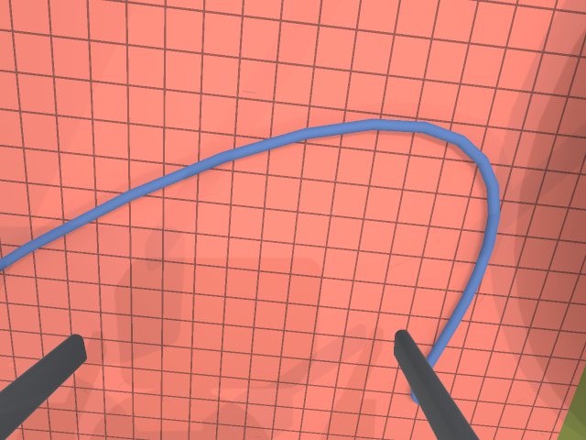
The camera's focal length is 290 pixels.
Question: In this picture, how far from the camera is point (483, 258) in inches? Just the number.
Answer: 4.0

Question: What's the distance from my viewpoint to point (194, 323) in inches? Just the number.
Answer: 4.4

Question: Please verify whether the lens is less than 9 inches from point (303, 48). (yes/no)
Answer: yes

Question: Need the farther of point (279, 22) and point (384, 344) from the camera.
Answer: point (384, 344)

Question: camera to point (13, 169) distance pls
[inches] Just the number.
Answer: 3.9

